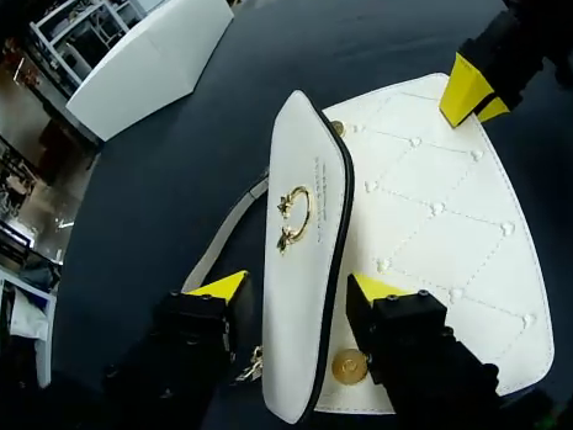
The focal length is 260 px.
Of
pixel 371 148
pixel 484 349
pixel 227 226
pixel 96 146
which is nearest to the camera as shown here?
pixel 484 349

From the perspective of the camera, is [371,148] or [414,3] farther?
[414,3]

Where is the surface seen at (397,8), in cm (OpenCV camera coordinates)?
(18.6, -34.3, 30.6)

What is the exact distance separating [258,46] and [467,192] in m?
0.434

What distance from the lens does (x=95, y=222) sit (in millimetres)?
363

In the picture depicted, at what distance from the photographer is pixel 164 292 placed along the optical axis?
238 millimetres

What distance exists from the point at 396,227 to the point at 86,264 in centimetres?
43.5

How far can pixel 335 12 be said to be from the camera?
0.362 m

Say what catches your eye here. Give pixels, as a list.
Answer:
- gold clasp (295, 216)

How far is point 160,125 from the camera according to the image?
40.1 centimetres

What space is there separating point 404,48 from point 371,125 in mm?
195

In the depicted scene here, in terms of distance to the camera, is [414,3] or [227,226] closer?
[227,226]

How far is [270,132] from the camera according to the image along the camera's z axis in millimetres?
276

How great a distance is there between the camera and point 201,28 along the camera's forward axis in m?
0.424

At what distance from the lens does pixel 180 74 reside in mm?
378

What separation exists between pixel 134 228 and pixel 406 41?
0.436m

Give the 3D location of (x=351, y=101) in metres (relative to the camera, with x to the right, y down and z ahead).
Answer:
(0.049, -0.085, 0.179)

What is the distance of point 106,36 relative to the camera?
237.0 cm
